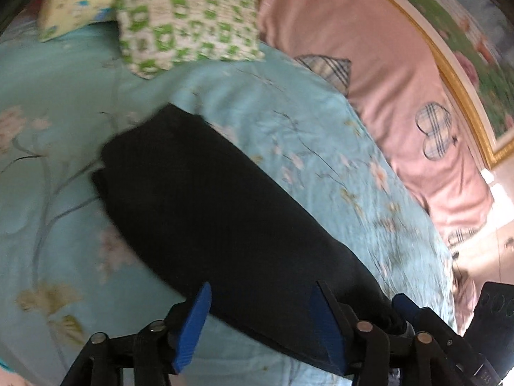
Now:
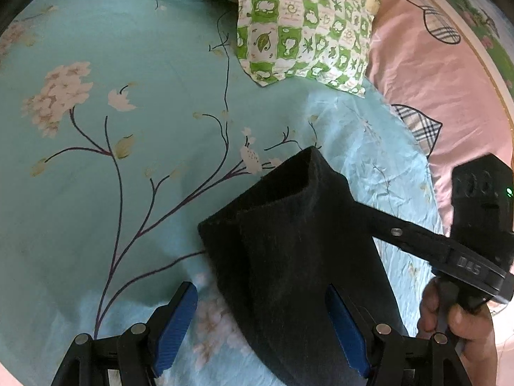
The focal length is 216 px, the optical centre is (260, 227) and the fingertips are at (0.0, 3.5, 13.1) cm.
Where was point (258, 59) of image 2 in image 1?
[142, 59]
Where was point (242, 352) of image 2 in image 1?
[139, 268]
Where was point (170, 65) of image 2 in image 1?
[73, 89]
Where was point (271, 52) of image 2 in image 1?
[150, 50]
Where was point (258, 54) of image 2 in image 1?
[141, 55]
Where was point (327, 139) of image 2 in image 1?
[213, 100]
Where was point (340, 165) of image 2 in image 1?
[228, 116]
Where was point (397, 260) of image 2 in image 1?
[319, 186]
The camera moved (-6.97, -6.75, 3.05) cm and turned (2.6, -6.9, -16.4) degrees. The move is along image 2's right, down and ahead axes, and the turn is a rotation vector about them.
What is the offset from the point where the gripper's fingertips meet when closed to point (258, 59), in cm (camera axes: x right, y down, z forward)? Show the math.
Same point in image 1: (142, 59)
Lens distortion: too large to triangulate
Estimated depth ≈ 20.6 cm
Right of the camera ≈ -0.3 cm
Down from the camera ≈ -20.7 cm
Offset = (right, down, depth) − fingertips = (-0.3, -20.7, 20.6) − (0.0, 3.5, 13.1) = (-0.3, -24.2, 7.5) cm
If I closed now, would that point be between the fingertips? no
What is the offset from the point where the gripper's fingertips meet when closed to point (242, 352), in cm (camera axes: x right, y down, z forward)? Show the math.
Same point in image 1: (139, 268)
Lens distortion: too large to triangulate
Estimated depth ≈ 12.1 cm
Right of the camera ≈ -1.2 cm
Down from the camera ≈ 7.9 cm
Offset = (right, down, depth) − fingertips = (-1.2, 7.9, 12.1) − (0.0, 3.5, 13.1) = (-1.2, 4.4, -1.0) cm
If I closed now, would that point be between the fingertips? no
